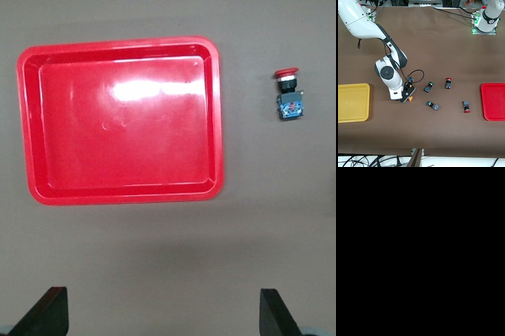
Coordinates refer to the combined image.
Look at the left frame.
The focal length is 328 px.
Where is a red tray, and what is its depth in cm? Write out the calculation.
Location: (31, 127)
Opposite edges: (22, 126), (221, 117)
Size in the image = sqrt((221 - 22)**2 + (126 - 117)**2) = 199 px
Physical size ~ 32.9 cm
Depth = focal length * physical size / size in the image = 328 * 32.9 / 199 = 54.2 cm
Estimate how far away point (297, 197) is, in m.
0.562
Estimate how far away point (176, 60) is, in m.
0.542
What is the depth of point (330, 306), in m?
0.580
